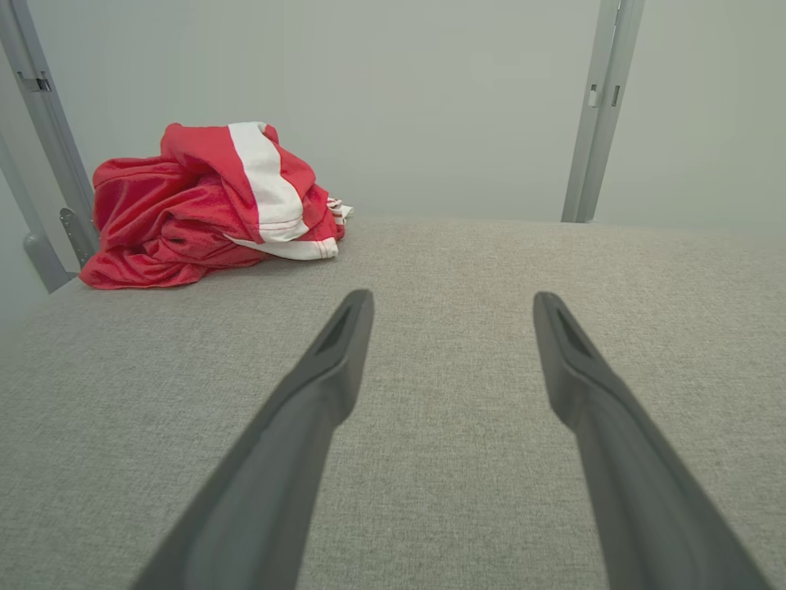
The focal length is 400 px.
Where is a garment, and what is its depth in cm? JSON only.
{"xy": [217, 206], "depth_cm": 32.8}
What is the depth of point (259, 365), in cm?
26.4
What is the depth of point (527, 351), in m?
0.277
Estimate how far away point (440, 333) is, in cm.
29.2
